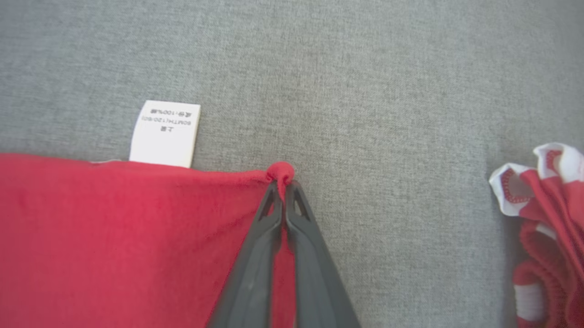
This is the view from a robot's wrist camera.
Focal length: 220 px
If you cut the picture in two and binned the half without the red garment at (124, 230), which half, right or left, did you bin?
right
In an upside-down mirrored copy of this picture, flipped only top to bottom, which half holds the grey cushion at (398, 94): right or left?
right
